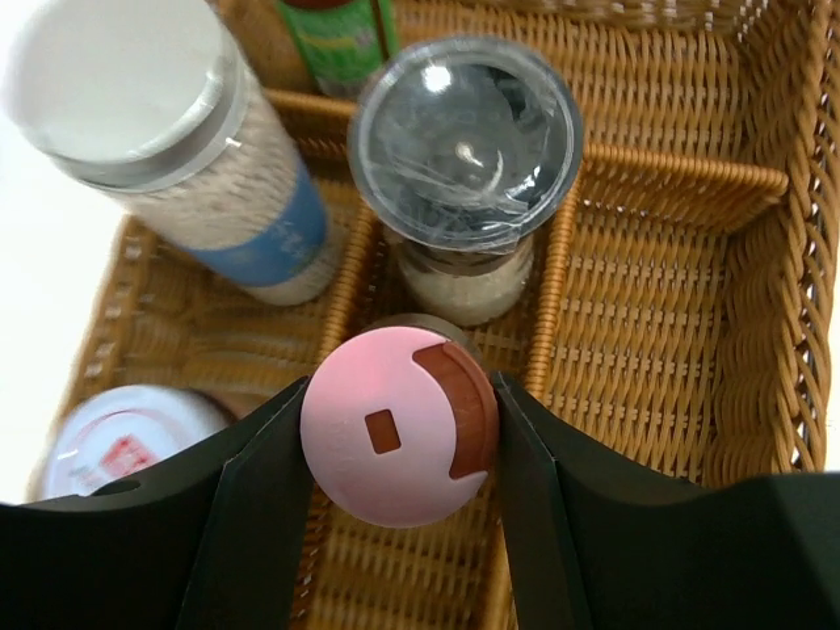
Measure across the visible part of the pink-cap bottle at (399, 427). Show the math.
Physical size: about 4.4 cm
Edge pixels: (399, 326), (399, 526)
Size in the image = 526 - 326 = 200 px
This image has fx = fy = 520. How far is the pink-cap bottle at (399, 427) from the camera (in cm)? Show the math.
Depth = focal length * physical size / size in the image = 520 * 4.4 / 200 = 11.4 cm
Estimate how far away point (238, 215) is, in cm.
16.5
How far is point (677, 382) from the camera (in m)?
0.24
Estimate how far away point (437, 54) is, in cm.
14.2
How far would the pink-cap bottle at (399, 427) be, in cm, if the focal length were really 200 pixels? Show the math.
Depth = focal length * physical size / size in the image = 200 * 4.4 / 200 = 4.4 cm
